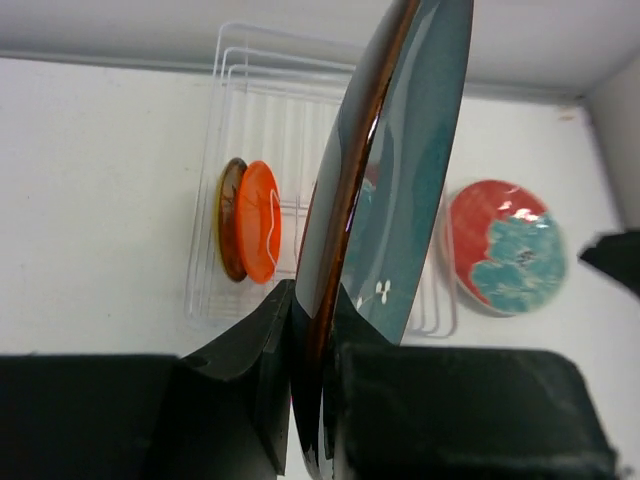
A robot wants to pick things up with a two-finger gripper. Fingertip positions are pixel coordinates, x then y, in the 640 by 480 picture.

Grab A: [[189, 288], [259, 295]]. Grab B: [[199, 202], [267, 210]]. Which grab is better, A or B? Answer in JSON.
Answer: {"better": "B", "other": "misses"}

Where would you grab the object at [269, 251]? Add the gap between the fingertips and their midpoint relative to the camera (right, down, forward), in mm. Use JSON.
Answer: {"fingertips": [[216, 176], [282, 185]], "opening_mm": 75, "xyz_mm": [-84, -74, 451]}

